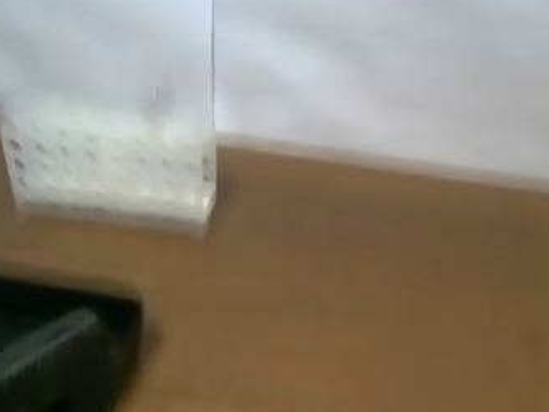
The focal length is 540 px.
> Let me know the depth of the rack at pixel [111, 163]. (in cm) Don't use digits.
fifty-three centimetres
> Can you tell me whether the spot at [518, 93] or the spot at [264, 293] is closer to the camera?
the spot at [264, 293]
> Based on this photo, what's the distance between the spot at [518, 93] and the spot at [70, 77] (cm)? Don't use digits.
fifty-four centimetres
